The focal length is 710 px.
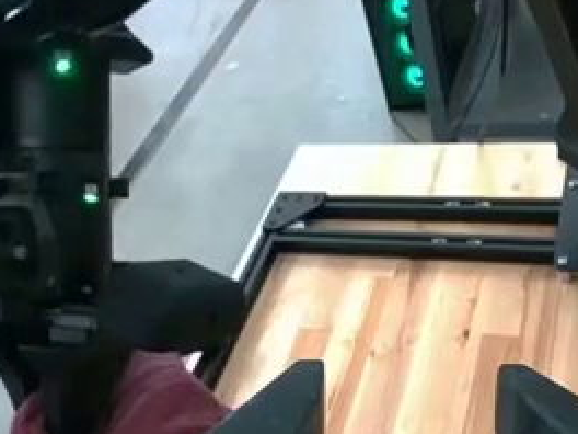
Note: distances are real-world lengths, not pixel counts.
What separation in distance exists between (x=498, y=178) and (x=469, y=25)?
1620 millimetres

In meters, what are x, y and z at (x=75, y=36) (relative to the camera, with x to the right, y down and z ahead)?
(-0.091, -0.077, 0.323)

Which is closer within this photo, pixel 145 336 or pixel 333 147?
pixel 145 336

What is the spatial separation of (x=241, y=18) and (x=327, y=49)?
0.56 meters

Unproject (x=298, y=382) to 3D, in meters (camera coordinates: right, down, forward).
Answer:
(0.001, 0.023, 0.096)

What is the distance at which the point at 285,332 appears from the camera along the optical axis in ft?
2.34

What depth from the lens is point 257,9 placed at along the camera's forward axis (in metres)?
3.26

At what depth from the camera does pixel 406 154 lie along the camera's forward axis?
0.85 m

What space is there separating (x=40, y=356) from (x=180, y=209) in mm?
2054

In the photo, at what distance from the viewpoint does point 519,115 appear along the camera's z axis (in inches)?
83.60

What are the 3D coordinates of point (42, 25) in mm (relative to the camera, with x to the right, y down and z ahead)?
(-101, -78, 311)

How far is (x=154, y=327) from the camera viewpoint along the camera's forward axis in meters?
0.30

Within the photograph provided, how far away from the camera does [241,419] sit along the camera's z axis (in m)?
0.08

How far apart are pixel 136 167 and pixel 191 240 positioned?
515 mm

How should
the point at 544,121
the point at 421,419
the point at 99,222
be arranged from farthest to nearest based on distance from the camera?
the point at 544,121
the point at 421,419
the point at 99,222

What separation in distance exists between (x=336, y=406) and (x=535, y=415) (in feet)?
1.86

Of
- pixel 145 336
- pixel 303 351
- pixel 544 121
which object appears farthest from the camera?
pixel 544 121

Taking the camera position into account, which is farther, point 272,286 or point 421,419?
point 272,286

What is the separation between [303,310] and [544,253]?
248 mm

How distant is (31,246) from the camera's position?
1.022 feet

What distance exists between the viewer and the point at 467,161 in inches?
32.06

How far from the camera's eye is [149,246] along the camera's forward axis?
7.433 ft

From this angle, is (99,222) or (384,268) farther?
(384,268)
